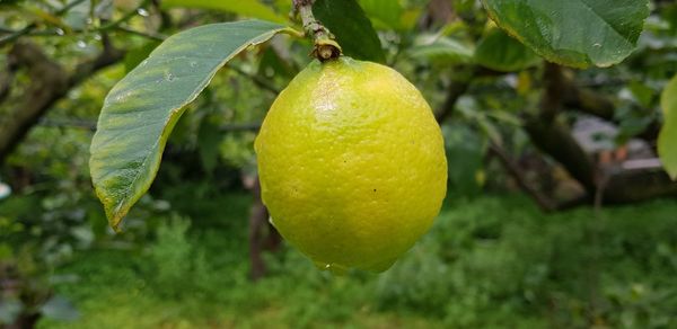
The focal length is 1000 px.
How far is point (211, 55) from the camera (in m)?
0.36
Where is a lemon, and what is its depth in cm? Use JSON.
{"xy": [352, 165], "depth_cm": 37.2}
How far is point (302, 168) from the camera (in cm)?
37.4
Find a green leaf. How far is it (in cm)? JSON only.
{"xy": [159, 106], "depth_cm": 35.6}
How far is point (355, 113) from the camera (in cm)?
37.5
